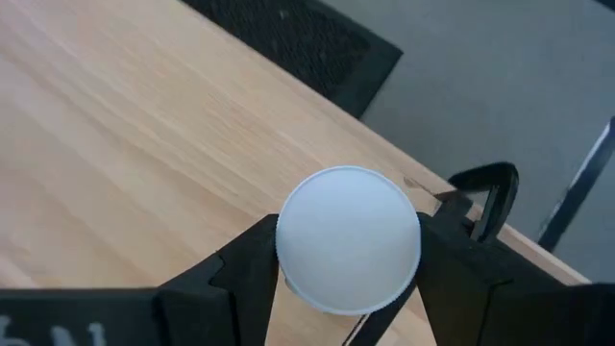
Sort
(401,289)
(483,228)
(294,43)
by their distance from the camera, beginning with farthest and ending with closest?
1. (294,43)
2. (483,228)
3. (401,289)

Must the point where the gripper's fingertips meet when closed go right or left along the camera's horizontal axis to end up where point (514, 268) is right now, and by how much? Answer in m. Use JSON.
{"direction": "right", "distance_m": 0.034}

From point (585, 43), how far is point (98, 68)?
68.45 inches

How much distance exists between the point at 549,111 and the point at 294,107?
4.713ft

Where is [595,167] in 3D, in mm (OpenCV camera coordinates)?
(1114, -29, 1215)

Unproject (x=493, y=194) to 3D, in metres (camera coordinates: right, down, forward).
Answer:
(0.188, 0.020, 0.320)

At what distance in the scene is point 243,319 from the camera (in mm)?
70

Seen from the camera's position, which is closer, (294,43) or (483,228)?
(483,228)

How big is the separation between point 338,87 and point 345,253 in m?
0.596

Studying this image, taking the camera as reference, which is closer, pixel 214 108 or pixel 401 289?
pixel 401 289

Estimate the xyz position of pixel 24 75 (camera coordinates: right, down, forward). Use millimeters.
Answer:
(-193, -67, 208)

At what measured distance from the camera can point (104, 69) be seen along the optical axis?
8.24 inches

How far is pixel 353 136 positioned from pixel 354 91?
0.472 m

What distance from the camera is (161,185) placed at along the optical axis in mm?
198

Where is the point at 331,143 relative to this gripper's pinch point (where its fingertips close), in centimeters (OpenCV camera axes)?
(0.2, -3.9, 9.4)

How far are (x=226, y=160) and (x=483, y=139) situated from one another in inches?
49.96

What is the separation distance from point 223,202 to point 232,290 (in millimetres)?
141

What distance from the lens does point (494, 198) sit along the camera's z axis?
0.315m

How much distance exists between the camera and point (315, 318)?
7.39 inches

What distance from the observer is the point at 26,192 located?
19.7cm

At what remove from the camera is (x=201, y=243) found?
0.193 meters

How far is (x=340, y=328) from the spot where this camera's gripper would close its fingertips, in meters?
0.107

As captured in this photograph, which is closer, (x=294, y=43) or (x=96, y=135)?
(x=96, y=135)

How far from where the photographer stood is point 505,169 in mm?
316

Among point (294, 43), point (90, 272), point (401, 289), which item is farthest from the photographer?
point (294, 43)

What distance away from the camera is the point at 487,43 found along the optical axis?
1285 mm

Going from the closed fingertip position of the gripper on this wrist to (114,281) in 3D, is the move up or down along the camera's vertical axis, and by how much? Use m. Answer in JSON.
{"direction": "down", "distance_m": 0.047}
